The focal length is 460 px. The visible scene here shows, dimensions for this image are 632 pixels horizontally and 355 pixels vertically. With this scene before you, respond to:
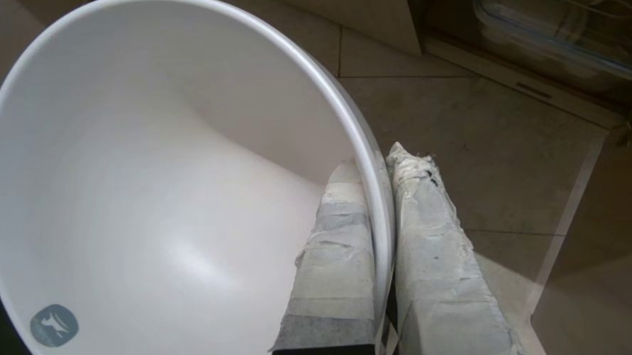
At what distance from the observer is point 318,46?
1.076 metres

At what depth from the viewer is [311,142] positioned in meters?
0.151

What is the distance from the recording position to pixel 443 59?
1004 millimetres

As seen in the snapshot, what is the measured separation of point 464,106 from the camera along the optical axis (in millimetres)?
990

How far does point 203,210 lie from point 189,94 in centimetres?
4.5

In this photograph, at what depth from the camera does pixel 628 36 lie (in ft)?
2.144

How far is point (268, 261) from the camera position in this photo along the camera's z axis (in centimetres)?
17.1

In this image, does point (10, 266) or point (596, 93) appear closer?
point (10, 266)

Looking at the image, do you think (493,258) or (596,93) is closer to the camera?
(596,93)

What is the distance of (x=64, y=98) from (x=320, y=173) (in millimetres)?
81

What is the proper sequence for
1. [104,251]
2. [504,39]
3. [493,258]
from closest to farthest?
[104,251] → [504,39] → [493,258]

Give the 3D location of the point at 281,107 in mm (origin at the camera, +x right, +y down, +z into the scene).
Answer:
(-11, -22, 148)

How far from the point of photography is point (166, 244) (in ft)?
0.561

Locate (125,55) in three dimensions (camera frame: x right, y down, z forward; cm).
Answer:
(-5.5, -3.5, 13.6)

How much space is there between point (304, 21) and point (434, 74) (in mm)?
334

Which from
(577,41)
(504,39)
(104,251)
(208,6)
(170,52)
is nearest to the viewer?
(208,6)

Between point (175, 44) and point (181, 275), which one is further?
point (181, 275)

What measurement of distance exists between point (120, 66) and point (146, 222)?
5.8cm

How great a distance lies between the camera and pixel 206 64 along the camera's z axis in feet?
0.467

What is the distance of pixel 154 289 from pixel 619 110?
895 mm

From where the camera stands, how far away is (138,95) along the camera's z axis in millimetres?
150

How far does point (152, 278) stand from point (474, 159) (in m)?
0.913

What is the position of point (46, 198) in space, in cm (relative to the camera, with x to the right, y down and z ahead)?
(-8.6, 0.7, 15.0)
